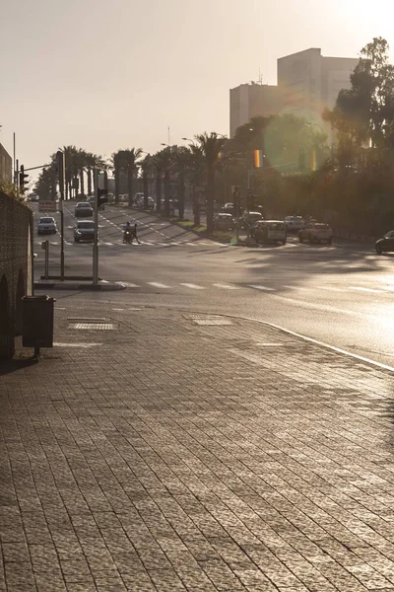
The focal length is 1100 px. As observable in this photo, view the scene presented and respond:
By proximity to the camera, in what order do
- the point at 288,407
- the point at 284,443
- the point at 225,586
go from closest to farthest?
the point at 225,586
the point at 284,443
the point at 288,407

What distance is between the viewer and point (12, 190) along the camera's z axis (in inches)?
738

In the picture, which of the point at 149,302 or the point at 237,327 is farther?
the point at 149,302

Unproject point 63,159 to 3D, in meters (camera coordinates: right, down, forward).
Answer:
(-4.26, -4.36, 35.19)

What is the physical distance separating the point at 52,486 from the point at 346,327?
14.5 metres

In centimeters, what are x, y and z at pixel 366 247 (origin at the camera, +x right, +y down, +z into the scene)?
(1211, -348, 7856)

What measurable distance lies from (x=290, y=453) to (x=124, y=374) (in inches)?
195

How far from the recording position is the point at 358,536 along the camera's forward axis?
657 centimetres

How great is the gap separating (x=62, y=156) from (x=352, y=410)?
25.6m

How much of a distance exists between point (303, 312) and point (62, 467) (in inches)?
683

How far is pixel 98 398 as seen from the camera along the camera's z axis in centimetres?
1170

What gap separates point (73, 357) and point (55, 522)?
8719 millimetres

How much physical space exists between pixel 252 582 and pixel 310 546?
0.79 metres

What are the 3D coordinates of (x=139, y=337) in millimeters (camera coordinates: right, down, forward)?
(-959, 697, 18344)

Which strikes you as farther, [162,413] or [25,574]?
[162,413]

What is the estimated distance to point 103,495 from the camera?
748 centimetres

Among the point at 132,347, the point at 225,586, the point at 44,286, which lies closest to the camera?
the point at 225,586

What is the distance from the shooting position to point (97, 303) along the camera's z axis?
90.1ft

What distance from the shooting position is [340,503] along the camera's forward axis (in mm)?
7359

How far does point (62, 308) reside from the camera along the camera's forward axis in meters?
25.4

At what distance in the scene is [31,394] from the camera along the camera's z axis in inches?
476

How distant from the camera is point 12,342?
615 inches
